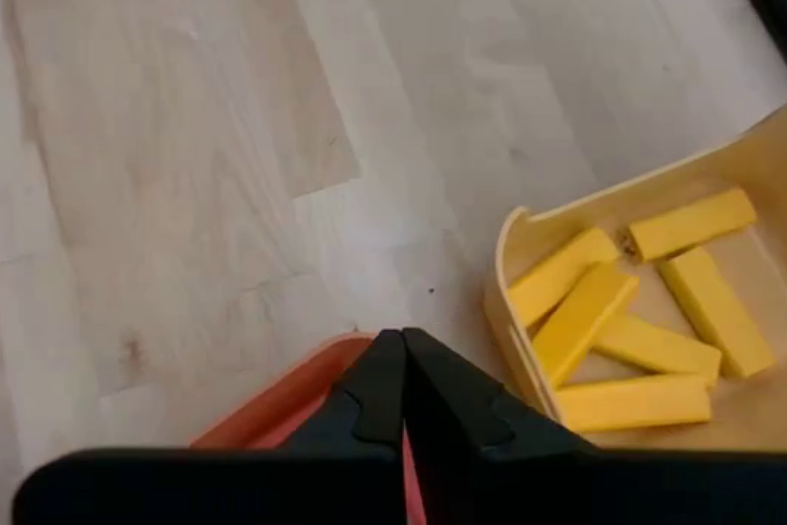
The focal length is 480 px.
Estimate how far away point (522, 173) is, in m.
0.300
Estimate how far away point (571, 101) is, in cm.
31.1
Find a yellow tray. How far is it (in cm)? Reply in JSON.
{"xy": [771, 411], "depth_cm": 25.2}
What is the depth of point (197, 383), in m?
0.271
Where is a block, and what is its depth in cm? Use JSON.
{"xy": [701, 290], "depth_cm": 27.4}
